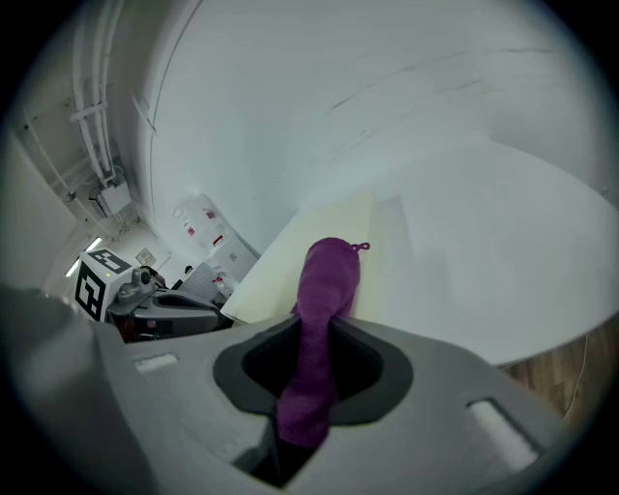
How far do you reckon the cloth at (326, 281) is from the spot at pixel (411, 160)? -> Approximately 60.8 centimetres.
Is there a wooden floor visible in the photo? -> Yes, at the lower right.
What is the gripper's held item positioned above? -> It is above a pale yellow sheet or board on the white table.
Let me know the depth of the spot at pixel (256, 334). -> Approximately 7.1 centimetres.
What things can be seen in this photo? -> Purple cloth, gripper, white table, pale yellow board, black-and-white marker cube, pipes
